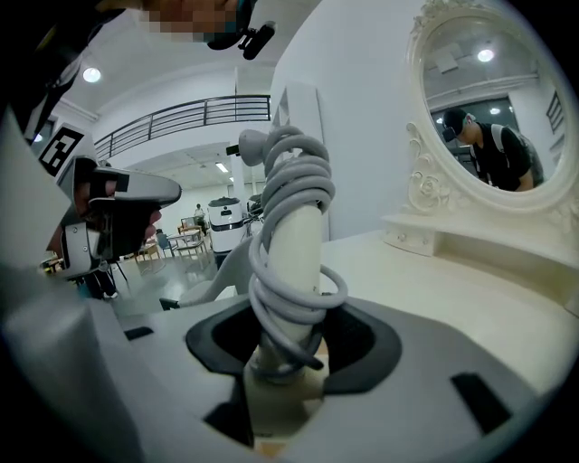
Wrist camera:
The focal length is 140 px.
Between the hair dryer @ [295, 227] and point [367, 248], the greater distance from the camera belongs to point [367, 248].
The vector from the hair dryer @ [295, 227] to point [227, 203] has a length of 2.26m.
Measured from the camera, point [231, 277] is 0.47m away.
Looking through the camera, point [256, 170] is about 4.62m away.
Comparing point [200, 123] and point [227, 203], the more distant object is point [200, 123].
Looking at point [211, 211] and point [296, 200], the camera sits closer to point [296, 200].
